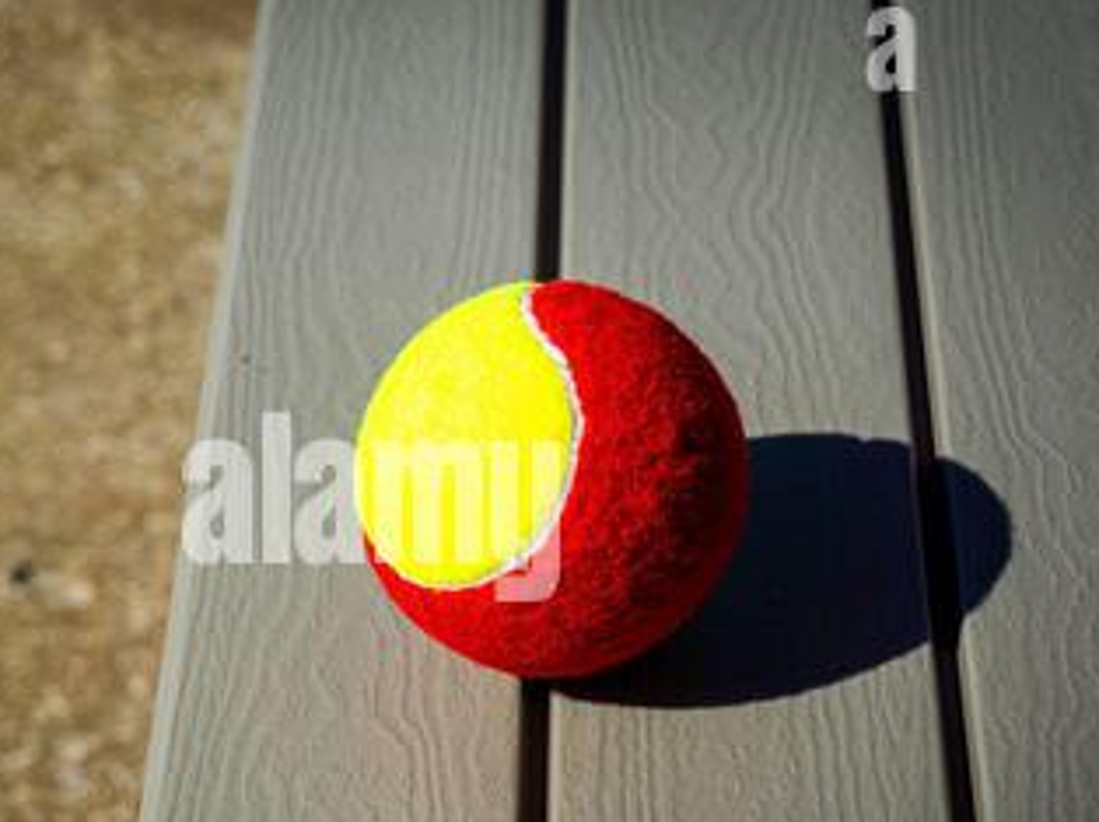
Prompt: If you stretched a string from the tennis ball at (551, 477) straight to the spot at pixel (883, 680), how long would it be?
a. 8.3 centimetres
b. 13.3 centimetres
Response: a

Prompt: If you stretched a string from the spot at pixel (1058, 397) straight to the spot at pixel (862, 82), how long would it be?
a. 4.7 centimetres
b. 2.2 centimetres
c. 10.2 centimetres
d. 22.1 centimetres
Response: c

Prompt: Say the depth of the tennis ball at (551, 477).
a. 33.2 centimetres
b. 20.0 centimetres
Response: a

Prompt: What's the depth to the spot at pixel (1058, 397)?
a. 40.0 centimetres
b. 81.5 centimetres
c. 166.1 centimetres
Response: a

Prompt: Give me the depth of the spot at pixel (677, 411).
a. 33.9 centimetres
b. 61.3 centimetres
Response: a

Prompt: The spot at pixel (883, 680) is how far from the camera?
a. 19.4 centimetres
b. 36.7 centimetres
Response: b

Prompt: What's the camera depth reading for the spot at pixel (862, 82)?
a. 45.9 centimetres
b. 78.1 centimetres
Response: a

